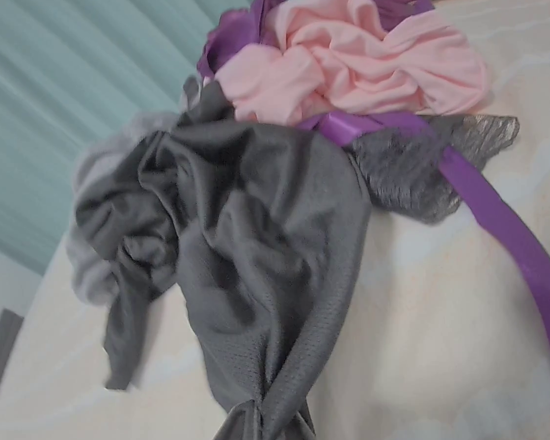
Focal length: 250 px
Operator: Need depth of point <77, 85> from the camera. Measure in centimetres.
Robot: 110.0 cm
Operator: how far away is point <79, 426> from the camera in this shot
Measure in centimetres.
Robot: 14.9 cm
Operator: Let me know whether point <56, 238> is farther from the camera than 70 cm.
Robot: yes
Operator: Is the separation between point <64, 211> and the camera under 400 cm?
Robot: yes
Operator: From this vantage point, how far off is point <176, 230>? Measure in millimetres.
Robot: 195 mm
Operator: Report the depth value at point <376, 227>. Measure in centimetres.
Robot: 12.6 cm
